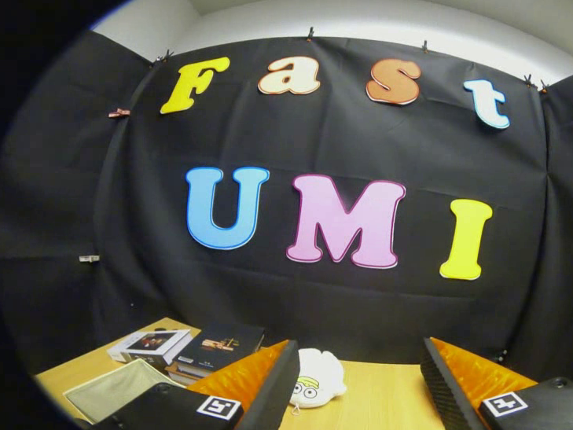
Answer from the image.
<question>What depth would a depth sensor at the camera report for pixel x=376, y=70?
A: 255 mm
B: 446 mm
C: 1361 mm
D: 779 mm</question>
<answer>D</answer>
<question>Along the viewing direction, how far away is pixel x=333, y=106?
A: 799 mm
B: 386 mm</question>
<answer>A</answer>
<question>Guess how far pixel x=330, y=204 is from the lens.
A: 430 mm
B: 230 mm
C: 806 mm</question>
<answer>C</answer>
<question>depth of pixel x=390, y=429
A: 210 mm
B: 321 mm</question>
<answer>B</answer>
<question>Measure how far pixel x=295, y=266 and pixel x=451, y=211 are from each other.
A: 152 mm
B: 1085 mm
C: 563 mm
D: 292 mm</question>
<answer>C</answer>
